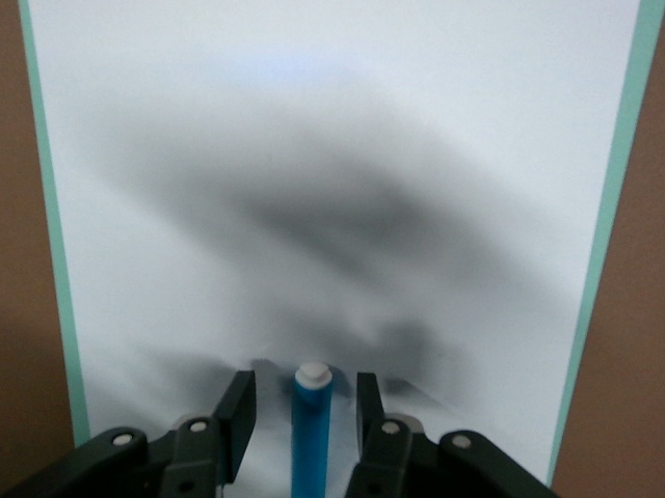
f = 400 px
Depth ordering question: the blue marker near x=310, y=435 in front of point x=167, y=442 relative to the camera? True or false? false
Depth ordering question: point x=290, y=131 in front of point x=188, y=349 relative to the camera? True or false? true
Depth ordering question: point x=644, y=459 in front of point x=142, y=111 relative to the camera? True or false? false
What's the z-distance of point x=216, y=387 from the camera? 176 mm
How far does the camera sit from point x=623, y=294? 158 mm
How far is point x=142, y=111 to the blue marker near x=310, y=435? 144 mm
